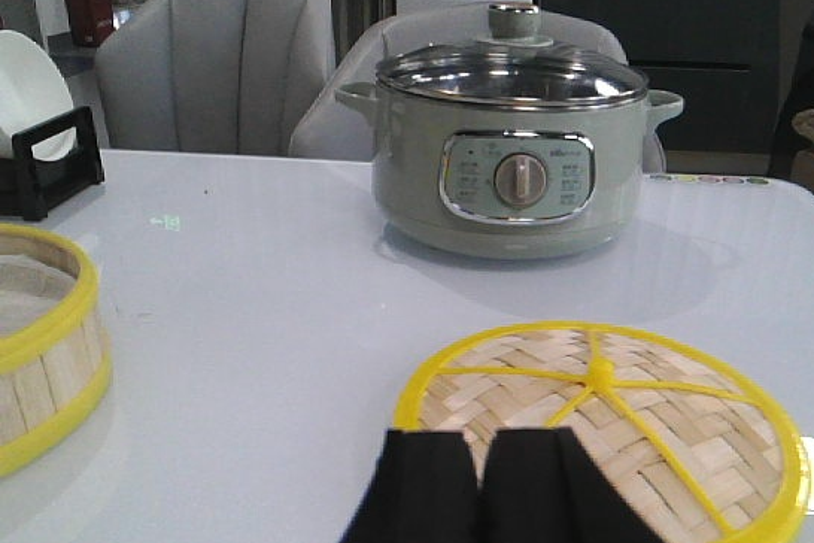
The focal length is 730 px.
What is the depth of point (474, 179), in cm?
56.1
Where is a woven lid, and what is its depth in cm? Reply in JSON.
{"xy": [696, 448], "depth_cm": 36.1}
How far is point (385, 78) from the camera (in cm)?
60.2
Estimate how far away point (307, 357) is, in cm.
47.9
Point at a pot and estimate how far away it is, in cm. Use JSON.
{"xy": [509, 132], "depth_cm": 54.9}
